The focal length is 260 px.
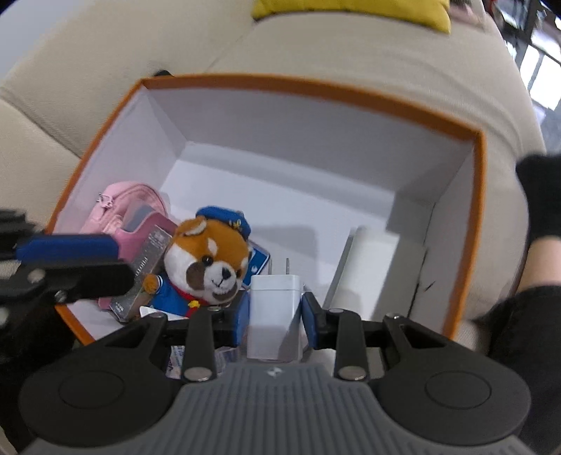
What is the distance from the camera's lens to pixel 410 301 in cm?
17.2

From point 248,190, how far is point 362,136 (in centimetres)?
13.3

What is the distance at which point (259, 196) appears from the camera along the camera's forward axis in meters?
0.264

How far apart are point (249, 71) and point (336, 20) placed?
0.738ft

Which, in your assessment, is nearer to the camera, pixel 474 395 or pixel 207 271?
pixel 474 395

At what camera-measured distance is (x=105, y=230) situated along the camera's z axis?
19.7cm

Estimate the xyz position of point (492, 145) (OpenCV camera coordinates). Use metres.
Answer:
(0.273, -0.116, 0.237)

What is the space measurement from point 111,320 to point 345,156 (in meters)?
0.242

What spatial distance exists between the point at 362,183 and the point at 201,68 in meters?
0.408

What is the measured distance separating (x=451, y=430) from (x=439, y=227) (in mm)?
173

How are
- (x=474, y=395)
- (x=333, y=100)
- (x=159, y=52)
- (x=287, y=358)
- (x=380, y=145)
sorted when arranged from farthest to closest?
(x=159, y=52) → (x=380, y=145) → (x=333, y=100) → (x=287, y=358) → (x=474, y=395)

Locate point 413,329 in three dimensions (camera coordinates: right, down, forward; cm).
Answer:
(4.6, 3.2, 7.7)

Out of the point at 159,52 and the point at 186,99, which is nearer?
the point at 186,99

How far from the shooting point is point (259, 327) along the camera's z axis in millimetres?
138

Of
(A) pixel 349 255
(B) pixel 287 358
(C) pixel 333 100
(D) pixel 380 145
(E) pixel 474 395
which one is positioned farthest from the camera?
(A) pixel 349 255

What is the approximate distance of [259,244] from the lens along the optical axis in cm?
24.7

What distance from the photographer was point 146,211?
0.669 feet

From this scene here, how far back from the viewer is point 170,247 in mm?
190

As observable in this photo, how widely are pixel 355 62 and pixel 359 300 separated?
0.344 m

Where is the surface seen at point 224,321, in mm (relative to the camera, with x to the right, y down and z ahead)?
(-20, 33, 96)

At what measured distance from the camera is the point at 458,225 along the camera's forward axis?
0.131 metres

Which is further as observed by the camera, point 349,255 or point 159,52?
point 159,52

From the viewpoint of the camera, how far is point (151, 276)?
18.6cm
